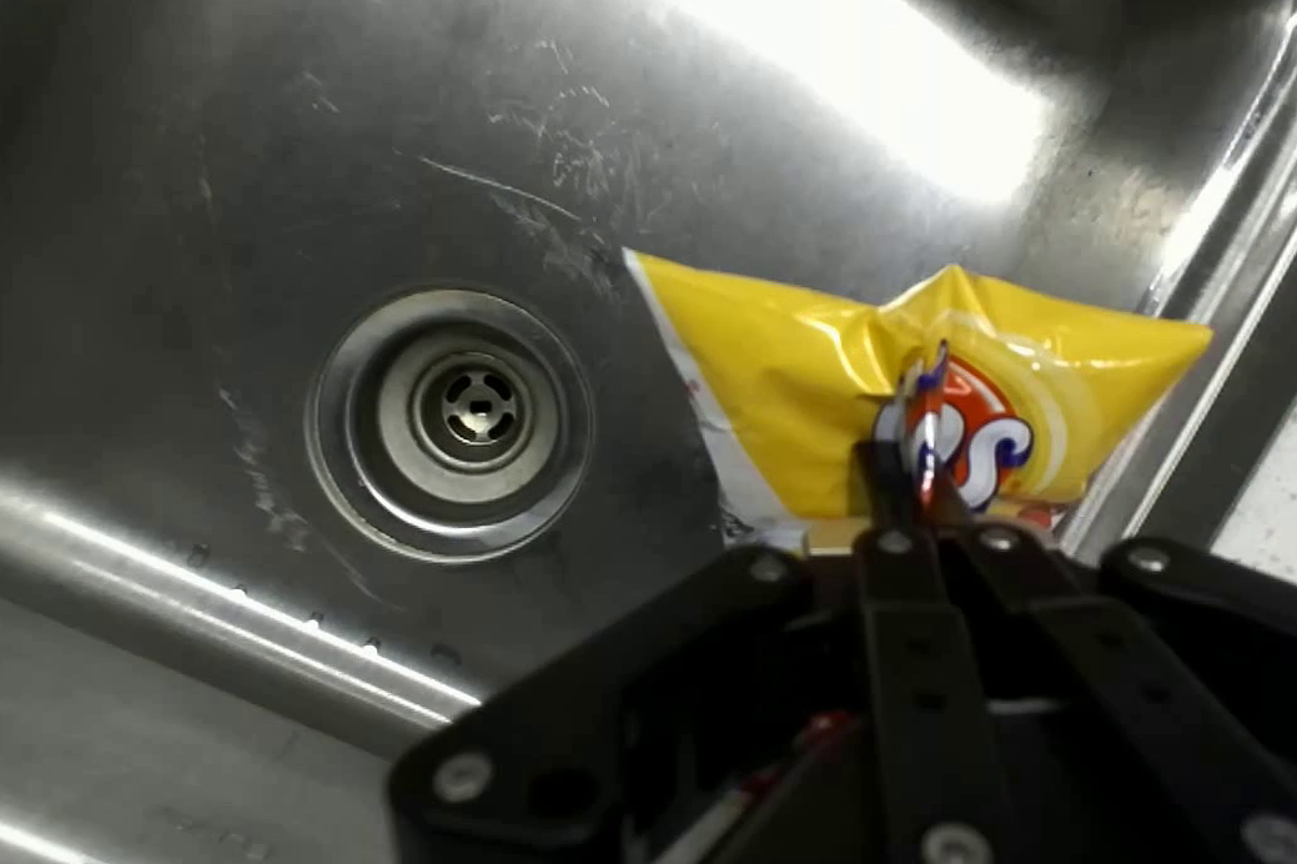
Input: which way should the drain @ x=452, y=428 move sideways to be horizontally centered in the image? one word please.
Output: right
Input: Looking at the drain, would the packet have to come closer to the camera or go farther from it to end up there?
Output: farther
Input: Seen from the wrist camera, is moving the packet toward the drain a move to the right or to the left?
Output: left
